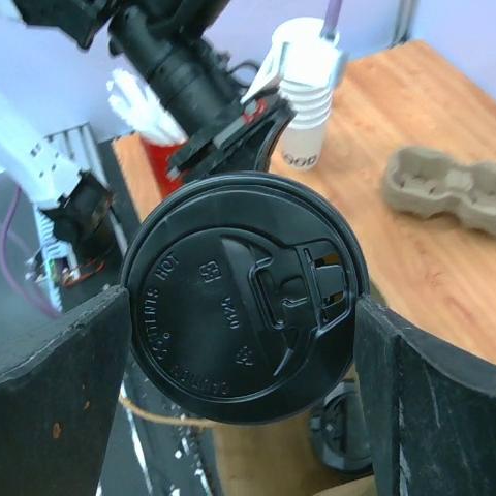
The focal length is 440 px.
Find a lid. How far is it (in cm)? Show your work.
Pixel: (243, 276)
Endpoints: (228, 174), (267, 421)
Size in pixels = sqrt((267 - 228)^2 + (421 - 174)^2) = 250 px
Actual size ≈ 8.2 cm
Distance from the camera = focal length * actual size / size in pixels = 440 * 8.2 / 250 = 14.4 cm
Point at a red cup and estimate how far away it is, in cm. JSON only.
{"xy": [155, 154], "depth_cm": 64.0}
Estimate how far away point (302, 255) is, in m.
0.141
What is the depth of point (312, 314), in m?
0.142
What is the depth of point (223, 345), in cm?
14.5
